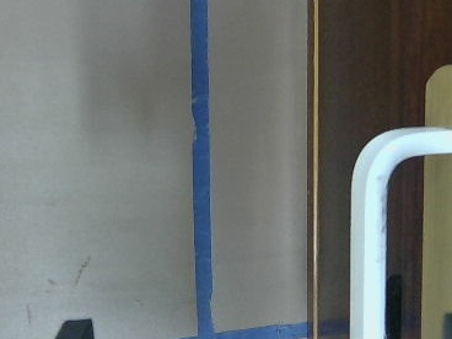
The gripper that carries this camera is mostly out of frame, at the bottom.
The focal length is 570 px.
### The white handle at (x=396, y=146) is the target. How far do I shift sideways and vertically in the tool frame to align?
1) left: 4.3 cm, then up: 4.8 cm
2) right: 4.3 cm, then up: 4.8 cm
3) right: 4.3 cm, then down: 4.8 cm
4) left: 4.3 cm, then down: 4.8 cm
2

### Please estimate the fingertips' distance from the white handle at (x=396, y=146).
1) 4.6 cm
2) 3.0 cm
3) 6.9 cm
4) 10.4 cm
3

